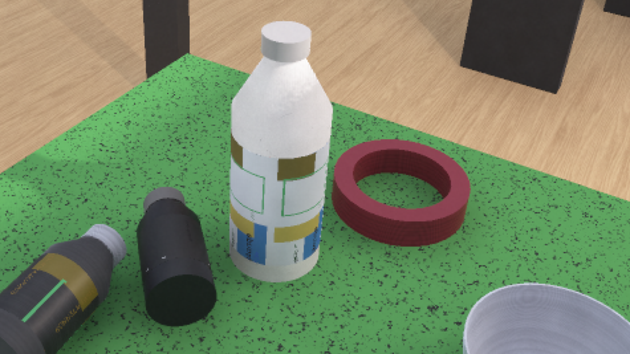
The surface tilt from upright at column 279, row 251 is 0°.
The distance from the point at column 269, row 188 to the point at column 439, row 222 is 14.6 centimeters.
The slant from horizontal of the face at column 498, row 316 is 70°.
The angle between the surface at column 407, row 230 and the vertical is 0°.
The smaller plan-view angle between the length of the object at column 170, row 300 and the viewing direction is 19°.
